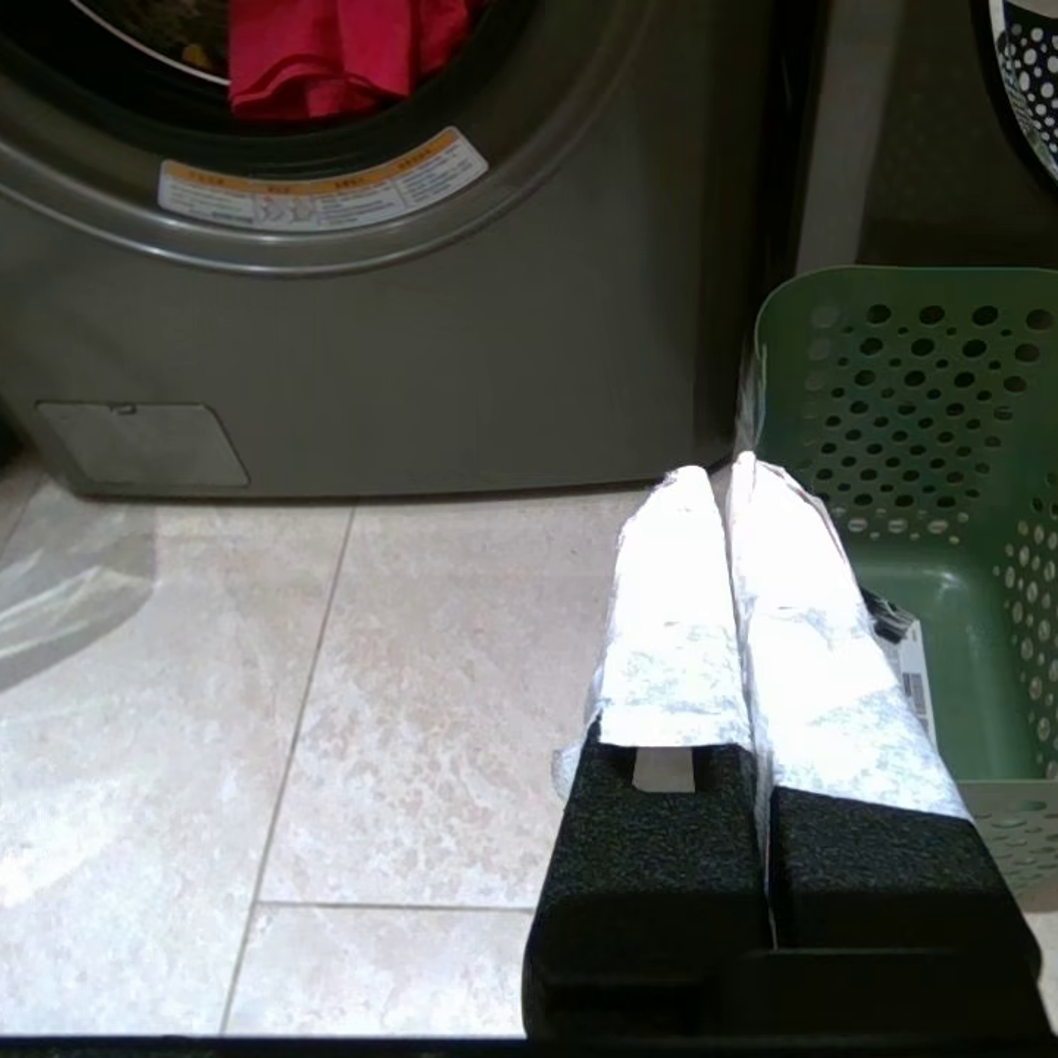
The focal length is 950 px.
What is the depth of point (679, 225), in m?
0.708
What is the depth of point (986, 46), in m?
0.562
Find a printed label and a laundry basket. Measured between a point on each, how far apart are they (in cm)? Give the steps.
Printed label: pixel (354, 200), depth ≈ 70.4 cm
Laundry basket: pixel (982, 398), depth ≈ 74.8 cm
Offset across the image ≈ 50.1 cm
Depth offset = 74.8 − 70.4 = 4.4 cm
Straight-line distance = √(offset across the image² + depth offset²) = √(50.1² + 4.4²) = 50.3 cm
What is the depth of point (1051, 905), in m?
0.709
